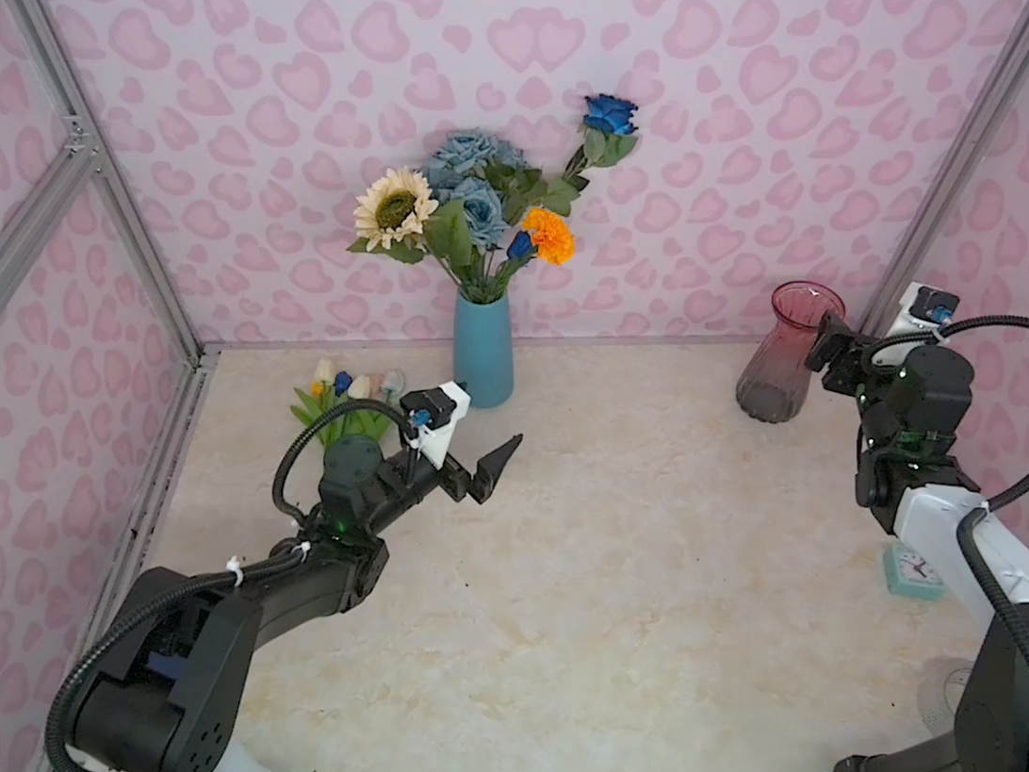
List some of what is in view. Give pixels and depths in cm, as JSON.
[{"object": "orange carnation stem", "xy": [553, 240], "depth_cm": 86.9}, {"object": "dusty blue rose bouquet", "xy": [489, 205], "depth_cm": 88.8}]
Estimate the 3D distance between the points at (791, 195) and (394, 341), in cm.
68.4
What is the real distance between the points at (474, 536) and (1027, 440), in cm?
74.5
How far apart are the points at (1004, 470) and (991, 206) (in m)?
0.363
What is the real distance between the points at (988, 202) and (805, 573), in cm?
57.1
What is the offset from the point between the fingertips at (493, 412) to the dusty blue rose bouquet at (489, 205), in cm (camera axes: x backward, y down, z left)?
-6.5, -25.9, 0.5
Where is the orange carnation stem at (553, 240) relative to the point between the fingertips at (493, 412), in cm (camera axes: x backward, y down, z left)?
-4.5, -21.1, -7.4
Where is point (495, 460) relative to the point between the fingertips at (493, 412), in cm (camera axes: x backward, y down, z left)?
6.5, 5.1, -0.2
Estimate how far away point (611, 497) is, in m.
1.033
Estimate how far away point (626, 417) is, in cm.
113.2
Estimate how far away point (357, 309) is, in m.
1.205
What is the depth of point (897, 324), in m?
0.736
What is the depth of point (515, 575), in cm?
96.0
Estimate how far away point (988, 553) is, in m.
0.529
